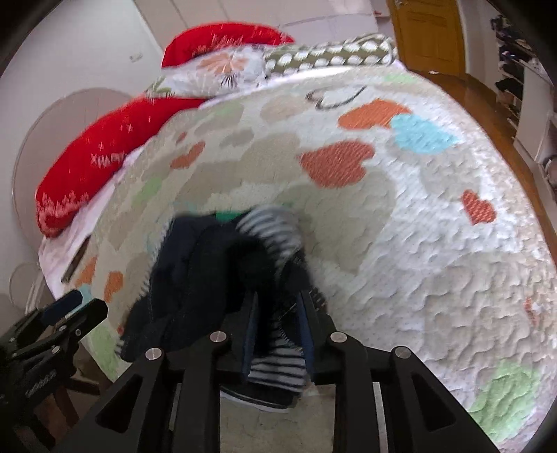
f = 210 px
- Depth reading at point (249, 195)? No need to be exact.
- 24 centimetres
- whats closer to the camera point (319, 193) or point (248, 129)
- Point (319, 193)
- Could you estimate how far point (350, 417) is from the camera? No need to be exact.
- 4 centimetres
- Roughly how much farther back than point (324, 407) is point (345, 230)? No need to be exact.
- 7 centimetres
